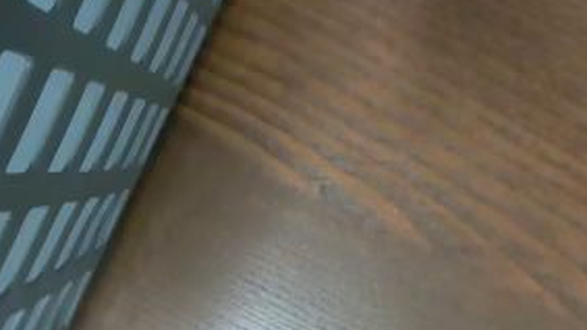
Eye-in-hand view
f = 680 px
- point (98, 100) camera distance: 19.8 centimeters.
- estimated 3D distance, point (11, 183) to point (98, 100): 3.9 centimeters.
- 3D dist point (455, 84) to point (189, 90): 12.8 centimeters.
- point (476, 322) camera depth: 31.3 centimeters.
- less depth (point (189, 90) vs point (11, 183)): Point (11, 183).
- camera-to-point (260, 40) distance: 33.1 centimeters.
